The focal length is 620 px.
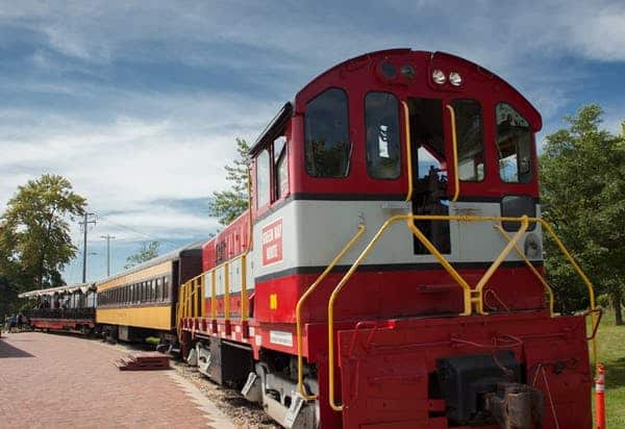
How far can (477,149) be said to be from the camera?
6781 millimetres

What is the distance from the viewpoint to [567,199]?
13.8 m

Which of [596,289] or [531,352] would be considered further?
[596,289]

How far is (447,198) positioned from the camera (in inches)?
261

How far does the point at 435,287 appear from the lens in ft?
20.7

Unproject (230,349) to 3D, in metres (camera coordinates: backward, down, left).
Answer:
(-10.90, 2.36, 1.43)

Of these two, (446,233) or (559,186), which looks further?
(559,186)

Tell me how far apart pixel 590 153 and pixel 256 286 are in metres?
9.52

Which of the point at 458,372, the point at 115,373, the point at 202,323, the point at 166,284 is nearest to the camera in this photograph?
the point at 458,372

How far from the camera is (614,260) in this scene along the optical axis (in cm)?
1335

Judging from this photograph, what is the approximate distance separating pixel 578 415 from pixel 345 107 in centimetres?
371

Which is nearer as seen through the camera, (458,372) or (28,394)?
(458,372)

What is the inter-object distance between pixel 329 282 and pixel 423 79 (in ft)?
7.79

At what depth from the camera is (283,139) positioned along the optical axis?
659 cm

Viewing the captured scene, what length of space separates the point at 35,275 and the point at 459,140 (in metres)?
54.9

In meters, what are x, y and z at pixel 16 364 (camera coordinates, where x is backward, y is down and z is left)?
(-17.59, 4.25, 8.37)

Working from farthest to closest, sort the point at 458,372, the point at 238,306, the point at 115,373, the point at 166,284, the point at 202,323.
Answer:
the point at 166,284 > the point at 115,373 > the point at 202,323 > the point at 238,306 > the point at 458,372

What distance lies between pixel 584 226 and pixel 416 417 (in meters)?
9.23

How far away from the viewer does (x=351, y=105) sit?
632 cm

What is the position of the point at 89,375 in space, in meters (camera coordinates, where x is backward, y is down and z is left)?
(-14.95, 3.86, 5.36)

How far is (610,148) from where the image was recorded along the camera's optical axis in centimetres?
1373

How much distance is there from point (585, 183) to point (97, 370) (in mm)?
12738

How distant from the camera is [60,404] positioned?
34.5 ft
